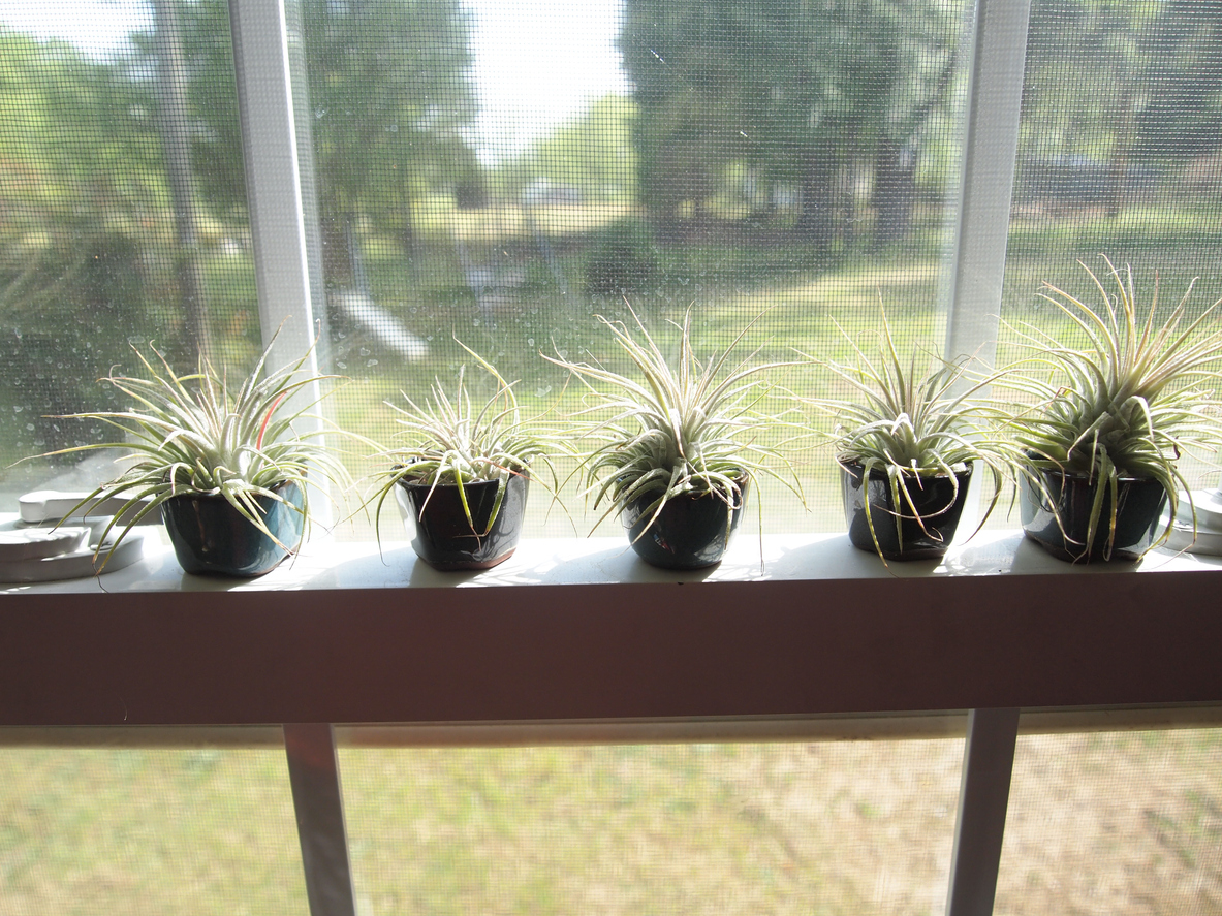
depth from camera for the air plant at [211, 441]
In inches, please.
=> 16.9
Measure the black ceramic pot at [1077, 516] to the air plant at [211, 441], straight line. In inches, please.
=> 14.9
depth from camera for the black ceramic pot at [1077, 516]
In inches, please.
=> 17.0
At what distance from the camera does the point at [862, 639] appear (inches)?
=> 17.2
I want to know how far the point at [846, 96] is from the camera. In inches, please.
=> 18.0
